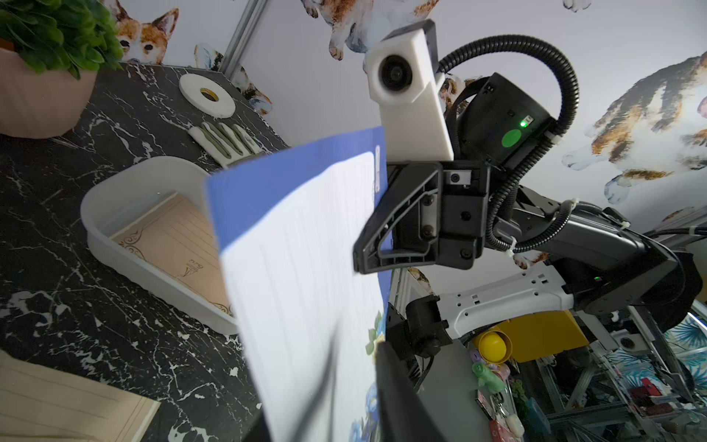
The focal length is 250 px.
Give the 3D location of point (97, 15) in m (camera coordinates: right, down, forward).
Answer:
(-0.265, -0.201, 0.263)

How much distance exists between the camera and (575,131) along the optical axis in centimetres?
54.3

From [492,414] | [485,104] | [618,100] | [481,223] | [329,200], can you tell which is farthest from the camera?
[492,414]

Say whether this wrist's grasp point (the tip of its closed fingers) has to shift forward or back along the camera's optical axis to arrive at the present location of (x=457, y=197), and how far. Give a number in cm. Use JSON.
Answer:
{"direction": "forward", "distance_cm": 6.5}

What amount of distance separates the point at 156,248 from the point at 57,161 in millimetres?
156

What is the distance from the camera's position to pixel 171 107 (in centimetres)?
49.3

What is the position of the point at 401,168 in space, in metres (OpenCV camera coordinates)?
(0.036, -0.029, 0.161)

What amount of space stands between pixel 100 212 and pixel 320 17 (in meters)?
0.616

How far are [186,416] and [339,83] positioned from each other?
68.9 cm

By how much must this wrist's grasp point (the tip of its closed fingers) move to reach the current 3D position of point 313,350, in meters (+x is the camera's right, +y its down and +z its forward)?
(-0.009, -0.017, -0.030)

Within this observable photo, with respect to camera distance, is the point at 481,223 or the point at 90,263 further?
the point at 90,263

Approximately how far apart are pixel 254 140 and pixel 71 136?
1.072 feet

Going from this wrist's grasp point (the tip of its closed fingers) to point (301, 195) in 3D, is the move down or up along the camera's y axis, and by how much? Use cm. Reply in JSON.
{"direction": "up", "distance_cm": 5.5}

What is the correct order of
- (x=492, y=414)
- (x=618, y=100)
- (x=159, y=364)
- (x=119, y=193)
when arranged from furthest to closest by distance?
(x=492, y=414) → (x=618, y=100) → (x=119, y=193) → (x=159, y=364)

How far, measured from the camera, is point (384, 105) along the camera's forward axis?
0.503ft

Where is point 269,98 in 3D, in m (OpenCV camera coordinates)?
(-0.229, -0.332, 0.745)

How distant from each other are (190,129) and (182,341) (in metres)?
0.371

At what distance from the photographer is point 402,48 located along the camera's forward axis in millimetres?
132

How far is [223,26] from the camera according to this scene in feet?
2.075

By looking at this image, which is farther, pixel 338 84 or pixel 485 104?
pixel 338 84

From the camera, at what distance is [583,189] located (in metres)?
0.578

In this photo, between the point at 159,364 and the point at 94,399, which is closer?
the point at 94,399

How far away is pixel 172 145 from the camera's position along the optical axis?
1.456 ft

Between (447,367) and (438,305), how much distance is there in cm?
29.6

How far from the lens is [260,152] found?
0.605 metres

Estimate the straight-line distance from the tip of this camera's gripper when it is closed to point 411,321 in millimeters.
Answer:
413

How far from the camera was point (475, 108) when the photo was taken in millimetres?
202
